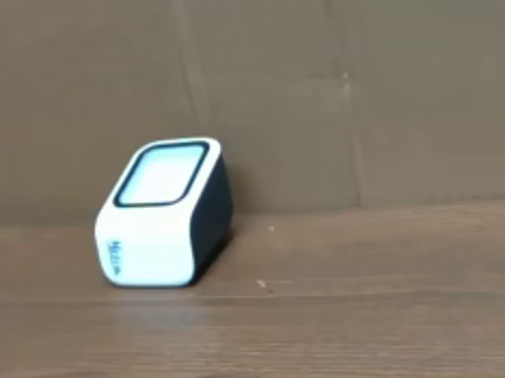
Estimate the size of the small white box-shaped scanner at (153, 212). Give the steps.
Actual size ~ 11.3 cm
Opposite edges: (100, 212), (231, 212)
Size in pixels = 231 - 100 = 131 px
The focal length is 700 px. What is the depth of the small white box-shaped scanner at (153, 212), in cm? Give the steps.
Distance = focal length * actual size / size in pixels = 700 * 11.3 / 131 = 60.4 cm
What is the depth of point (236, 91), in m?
0.656
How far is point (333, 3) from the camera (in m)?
0.592
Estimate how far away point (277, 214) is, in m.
0.682
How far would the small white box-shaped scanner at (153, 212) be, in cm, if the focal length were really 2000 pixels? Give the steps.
Distance = focal length * actual size / size in pixels = 2000 * 11.3 / 131 = 172.5 cm
